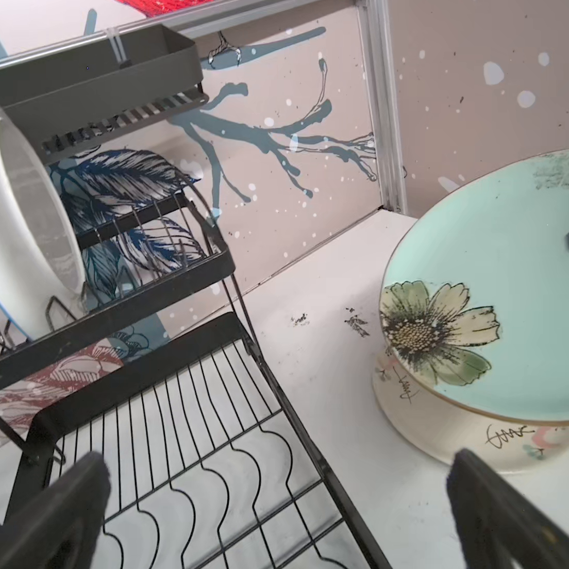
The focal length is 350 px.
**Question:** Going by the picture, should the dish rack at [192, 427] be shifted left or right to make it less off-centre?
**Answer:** right

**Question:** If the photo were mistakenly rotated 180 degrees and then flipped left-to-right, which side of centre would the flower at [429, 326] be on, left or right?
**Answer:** right

